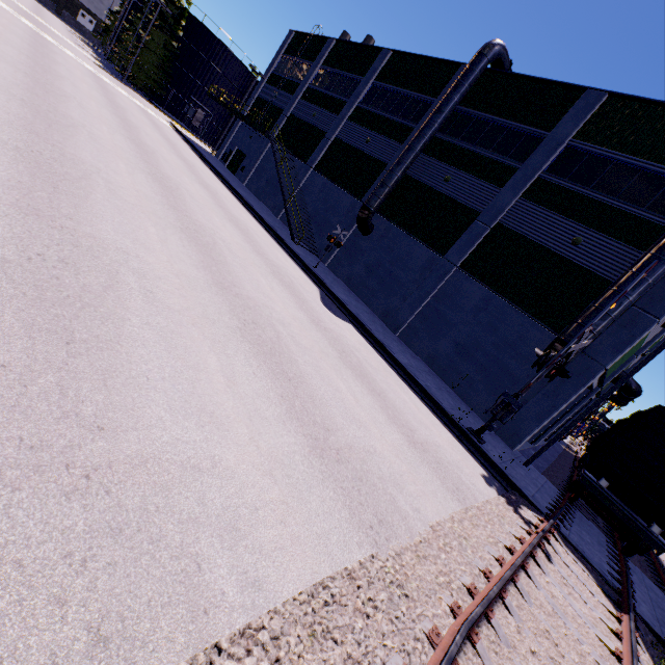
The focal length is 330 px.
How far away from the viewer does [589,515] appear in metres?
14.2

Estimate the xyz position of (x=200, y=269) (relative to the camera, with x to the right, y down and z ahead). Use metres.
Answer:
(-3.37, -1.60, 8.45)

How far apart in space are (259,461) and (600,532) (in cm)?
1525

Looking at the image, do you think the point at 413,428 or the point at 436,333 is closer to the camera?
the point at 413,428

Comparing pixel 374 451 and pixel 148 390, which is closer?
pixel 148 390

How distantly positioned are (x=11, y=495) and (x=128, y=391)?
155cm

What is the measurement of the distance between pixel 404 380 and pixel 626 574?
854 centimetres

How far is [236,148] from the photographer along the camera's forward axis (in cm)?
3628

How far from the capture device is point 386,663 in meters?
3.16

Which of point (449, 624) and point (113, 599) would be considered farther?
point (449, 624)

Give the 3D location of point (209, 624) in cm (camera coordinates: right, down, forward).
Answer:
(-97, 231, 262)

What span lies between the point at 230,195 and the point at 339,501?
22595mm

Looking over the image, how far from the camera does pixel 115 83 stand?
34062 mm

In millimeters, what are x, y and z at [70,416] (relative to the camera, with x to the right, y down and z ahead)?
(-2554, 814, 3236)

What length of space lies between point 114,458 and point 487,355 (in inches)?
631

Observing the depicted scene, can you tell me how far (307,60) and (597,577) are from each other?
40.7 meters

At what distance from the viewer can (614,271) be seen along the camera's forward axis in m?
13.8

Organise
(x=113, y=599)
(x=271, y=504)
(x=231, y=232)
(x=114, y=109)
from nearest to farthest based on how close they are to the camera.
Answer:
(x=113, y=599) → (x=271, y=504) → (x=231, y=232) → (x=114, y=109)

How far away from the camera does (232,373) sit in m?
5.64

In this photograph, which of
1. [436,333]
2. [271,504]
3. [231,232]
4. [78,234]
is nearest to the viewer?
[271,504]

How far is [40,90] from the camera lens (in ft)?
40.3

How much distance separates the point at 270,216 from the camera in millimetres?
26172

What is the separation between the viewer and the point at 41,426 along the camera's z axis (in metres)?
2.99
